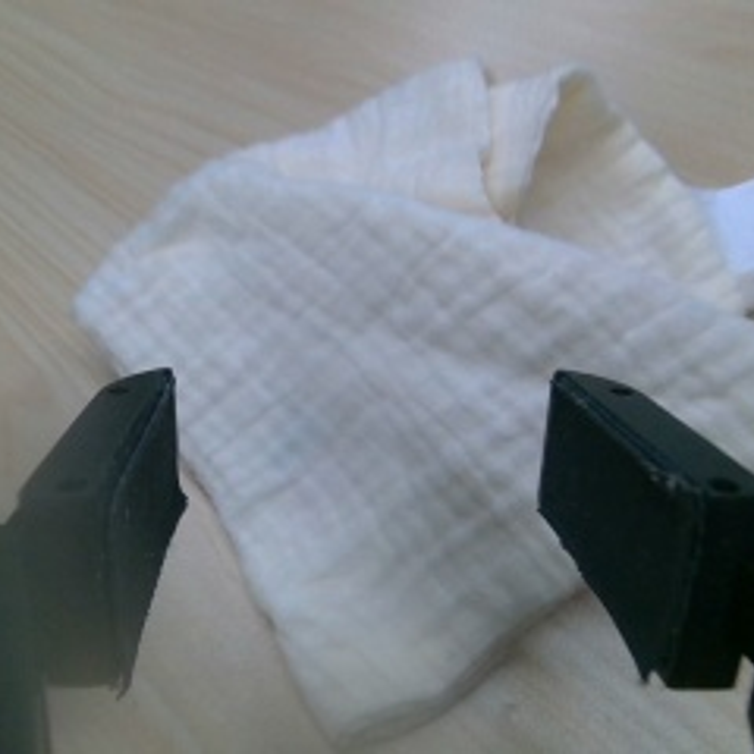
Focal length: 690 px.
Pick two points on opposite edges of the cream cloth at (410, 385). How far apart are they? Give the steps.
True size ≈ 16.5 cm
Endpoints: (214, 502), (711, 207)
Size in the image = √((711 - 214)² + (502 - 207)²) = 578 px
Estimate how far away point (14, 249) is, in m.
0.242
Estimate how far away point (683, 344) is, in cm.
16.5
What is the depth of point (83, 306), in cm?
21.4
